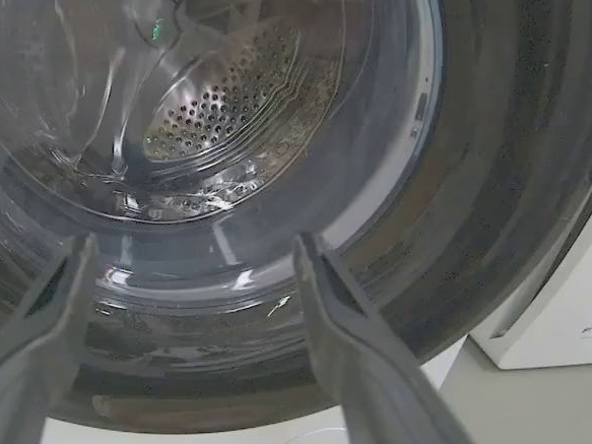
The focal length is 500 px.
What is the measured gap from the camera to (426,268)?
389 millimetres

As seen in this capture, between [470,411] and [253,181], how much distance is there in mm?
590

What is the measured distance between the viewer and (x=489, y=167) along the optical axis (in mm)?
359

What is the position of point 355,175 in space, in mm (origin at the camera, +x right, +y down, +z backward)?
(44, -36, -397)

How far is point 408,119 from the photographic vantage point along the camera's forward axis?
0.372 meters

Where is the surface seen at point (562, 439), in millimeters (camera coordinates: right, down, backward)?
(389, 323, -800)

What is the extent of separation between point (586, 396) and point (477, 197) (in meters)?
0.702

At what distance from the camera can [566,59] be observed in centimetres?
31.9

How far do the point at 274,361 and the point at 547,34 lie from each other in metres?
0.284

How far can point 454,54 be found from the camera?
344mm

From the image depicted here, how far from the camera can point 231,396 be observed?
38.9cm

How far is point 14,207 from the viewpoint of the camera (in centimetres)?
32.1

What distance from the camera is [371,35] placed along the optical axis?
35.4cm

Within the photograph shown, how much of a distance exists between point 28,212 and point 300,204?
210mm

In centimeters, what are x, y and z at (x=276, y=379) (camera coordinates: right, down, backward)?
(-1.7, 12.3, -39.0)

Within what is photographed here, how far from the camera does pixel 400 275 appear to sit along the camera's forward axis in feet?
1.293

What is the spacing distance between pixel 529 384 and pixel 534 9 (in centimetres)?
74.4
